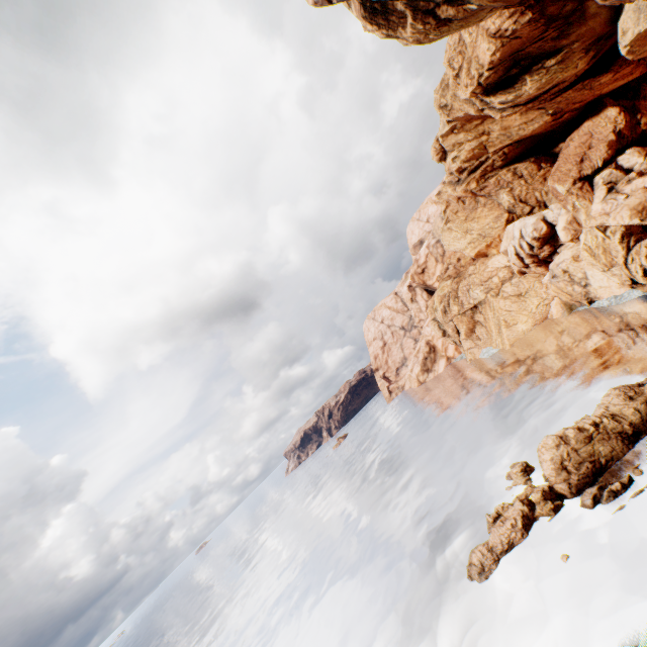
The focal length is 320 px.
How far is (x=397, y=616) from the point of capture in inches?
899

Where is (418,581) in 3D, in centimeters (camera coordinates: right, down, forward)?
(704, 1922, 2408)

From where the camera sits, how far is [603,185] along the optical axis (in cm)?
3528

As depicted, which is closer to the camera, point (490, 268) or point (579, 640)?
point (579, 640)

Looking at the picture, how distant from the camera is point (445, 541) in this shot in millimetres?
25344

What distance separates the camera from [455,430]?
42.4m

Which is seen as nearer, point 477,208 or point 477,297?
point 477,208

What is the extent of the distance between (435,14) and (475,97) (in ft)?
79.5

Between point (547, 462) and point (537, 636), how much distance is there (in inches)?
362

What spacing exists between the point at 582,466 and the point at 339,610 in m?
24.7

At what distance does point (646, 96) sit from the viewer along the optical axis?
35531 mm

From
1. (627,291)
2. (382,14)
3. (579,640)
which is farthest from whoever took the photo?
(627,291)

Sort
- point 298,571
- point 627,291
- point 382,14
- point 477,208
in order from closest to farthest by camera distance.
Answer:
point 382,14
point 627,291
point 298,571
point 477,208

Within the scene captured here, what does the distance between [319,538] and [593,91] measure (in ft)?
217

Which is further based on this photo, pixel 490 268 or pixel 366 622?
pixel 490 268

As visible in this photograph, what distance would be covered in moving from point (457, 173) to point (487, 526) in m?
49.9

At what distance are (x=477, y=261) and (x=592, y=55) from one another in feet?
134

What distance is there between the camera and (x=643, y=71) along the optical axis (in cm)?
3266

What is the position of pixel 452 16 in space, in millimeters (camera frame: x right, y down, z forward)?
(6207, -14775, 15578)

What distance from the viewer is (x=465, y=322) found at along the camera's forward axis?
6556 centimetres

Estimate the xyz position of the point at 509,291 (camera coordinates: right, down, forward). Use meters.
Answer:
(32.33, -5.55, 56.38)

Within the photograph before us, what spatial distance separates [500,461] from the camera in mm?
28219

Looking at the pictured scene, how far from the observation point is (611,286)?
36719 mm
